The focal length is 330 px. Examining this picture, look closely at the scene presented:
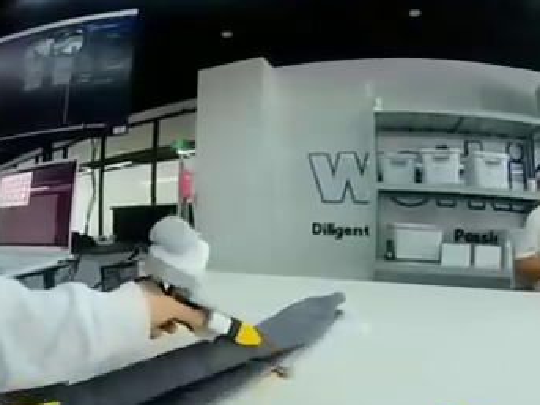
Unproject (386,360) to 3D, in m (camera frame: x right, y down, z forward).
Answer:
(0.192, 0.241, 0.466)

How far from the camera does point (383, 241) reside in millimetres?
2648

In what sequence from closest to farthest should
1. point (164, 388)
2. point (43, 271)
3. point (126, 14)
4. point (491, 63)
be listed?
point (164, 388) < point (43, 271) < point (126, 14) < point (491, 63)

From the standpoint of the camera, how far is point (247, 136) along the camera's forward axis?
3.124m

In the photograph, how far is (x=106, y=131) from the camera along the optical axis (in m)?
0.712

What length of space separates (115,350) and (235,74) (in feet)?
10.612

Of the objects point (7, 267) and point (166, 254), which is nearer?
point (166, 254)

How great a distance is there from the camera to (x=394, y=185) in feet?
7.375

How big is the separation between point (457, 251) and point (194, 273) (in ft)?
7.680

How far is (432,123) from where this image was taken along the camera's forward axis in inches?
96.49

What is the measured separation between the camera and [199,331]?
0.351 meters

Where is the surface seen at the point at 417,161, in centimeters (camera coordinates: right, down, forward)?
(110.3, -33.9, 232.0)

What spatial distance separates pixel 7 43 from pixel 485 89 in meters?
3.374

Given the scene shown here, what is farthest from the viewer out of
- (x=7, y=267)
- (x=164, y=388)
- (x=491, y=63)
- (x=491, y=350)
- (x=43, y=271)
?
(x=491, y=63)

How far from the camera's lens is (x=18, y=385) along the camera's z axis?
20.3 centimetres

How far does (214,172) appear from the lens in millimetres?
3196

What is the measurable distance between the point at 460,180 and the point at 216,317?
7.874ft

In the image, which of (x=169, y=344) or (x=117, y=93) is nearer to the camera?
(x=169, y=344)

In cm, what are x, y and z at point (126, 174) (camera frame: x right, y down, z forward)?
(-196.4, -44.8, 433.4)

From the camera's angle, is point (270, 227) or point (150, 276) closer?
point (150, 276)

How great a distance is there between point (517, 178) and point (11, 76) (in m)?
3.373

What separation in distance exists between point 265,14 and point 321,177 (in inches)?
61.26

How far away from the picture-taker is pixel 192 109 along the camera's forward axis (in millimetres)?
3977
